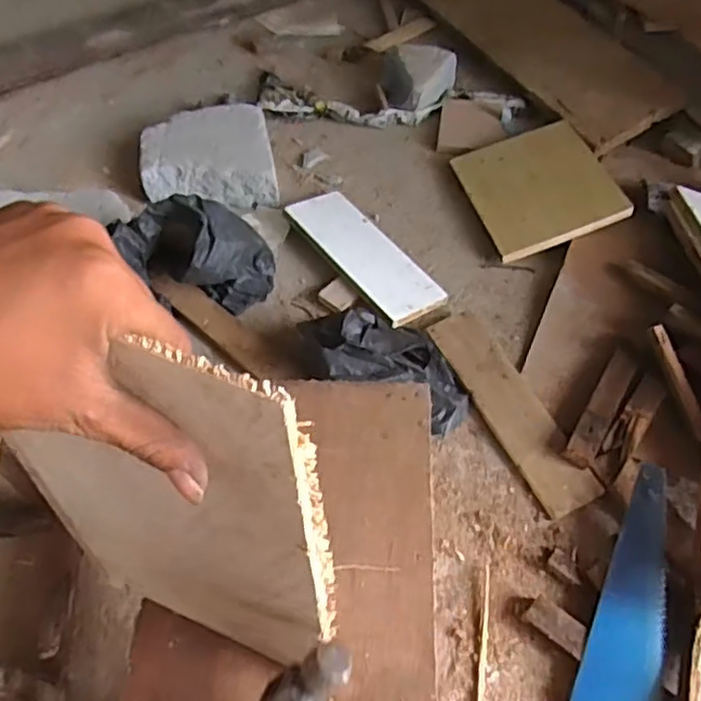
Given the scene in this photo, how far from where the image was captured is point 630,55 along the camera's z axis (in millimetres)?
1244

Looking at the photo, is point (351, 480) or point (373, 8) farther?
point (373, 8)

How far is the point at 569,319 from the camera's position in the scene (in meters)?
0.91

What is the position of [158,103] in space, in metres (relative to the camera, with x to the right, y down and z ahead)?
(-0.360, -0.463, 1.263)

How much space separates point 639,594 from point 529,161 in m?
0.66

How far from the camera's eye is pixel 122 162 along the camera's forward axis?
1096 millimetres

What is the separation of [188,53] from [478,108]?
57.0cm

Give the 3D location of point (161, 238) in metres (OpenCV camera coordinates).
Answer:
(-0.253, -0.150, 0.905)

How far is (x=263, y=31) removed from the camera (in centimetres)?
134.4

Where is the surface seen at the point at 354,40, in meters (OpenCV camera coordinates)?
(0.007, -0.597, 1.300)

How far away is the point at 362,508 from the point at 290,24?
3.723ft

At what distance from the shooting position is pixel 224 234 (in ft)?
2.84

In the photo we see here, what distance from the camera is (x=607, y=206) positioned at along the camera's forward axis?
0.98 metres

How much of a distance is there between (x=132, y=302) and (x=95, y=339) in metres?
0.02

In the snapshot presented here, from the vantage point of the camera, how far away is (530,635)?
27.44 inches

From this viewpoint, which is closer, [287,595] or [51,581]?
[287,595]

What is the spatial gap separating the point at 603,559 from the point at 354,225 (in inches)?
22.18

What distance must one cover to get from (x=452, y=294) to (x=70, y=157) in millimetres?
737

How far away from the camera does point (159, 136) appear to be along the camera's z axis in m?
1.06

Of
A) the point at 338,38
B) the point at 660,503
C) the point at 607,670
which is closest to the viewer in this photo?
the point at 607,670

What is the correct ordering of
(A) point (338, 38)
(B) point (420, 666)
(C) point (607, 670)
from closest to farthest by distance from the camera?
(B) point (420, 666)
(C) point (607, 670)
(A) point (338, 38)

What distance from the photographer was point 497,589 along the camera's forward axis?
2.379ft

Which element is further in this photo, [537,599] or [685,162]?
[685,162]
